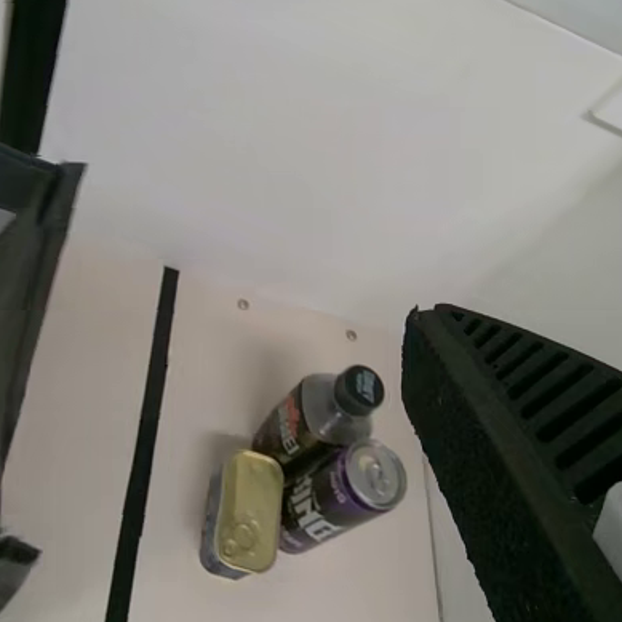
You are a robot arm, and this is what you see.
the can at [350, 488] real width - 6 centimeters
distance from camera to the bottle at [322, 416] - 52 centimeters
